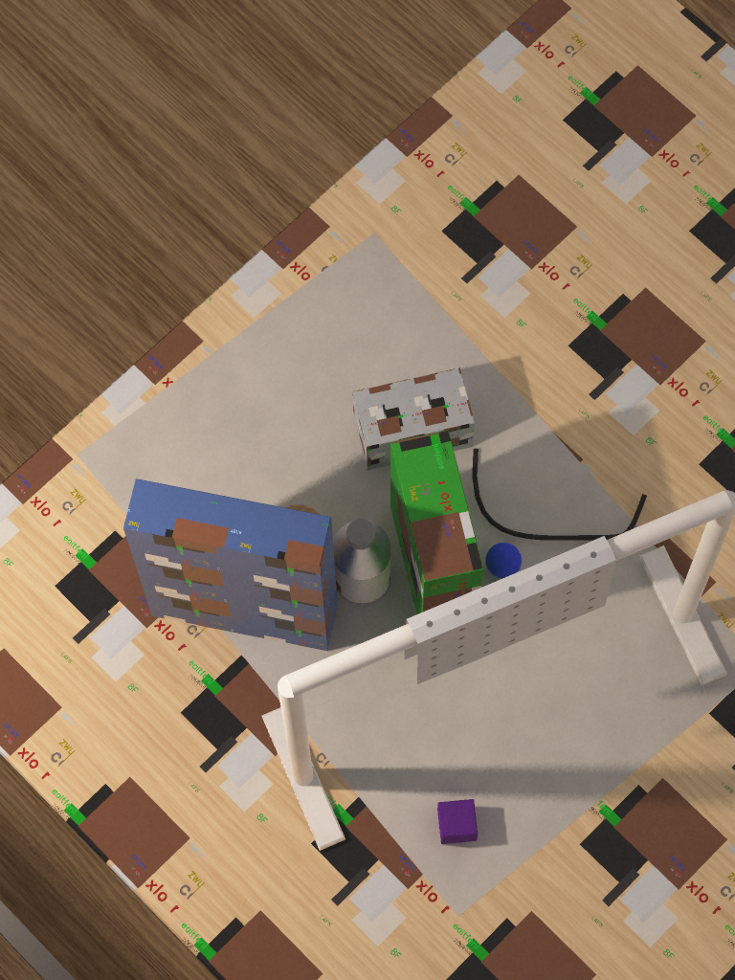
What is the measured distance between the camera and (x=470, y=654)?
96.58 inches

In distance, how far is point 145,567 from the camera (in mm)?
2599

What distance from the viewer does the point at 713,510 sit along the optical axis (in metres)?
2.38

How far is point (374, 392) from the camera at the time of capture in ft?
9.11

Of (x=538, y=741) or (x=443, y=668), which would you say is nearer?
(x=443, y=668)

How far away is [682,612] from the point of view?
8.933 ft

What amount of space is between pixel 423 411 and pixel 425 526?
221 millimetres

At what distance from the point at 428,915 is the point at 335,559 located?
1.282 ft

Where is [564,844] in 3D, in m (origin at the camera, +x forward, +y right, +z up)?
(2.691, 0.211, -0.380)

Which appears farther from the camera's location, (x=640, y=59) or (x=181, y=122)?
(x=181, y=122)

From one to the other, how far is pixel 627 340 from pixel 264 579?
1.917 feet

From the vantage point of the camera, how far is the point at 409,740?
2.73m

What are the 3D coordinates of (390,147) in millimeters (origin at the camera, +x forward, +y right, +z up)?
(2962, 28, 404)

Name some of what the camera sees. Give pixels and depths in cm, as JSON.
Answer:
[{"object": "box", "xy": [233, 564], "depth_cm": 251.9}]

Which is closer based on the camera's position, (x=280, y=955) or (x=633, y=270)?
(x=280, y=955)

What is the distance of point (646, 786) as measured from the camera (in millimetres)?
2711

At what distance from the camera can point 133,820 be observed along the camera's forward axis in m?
2.70

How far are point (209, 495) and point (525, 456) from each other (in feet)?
1.58
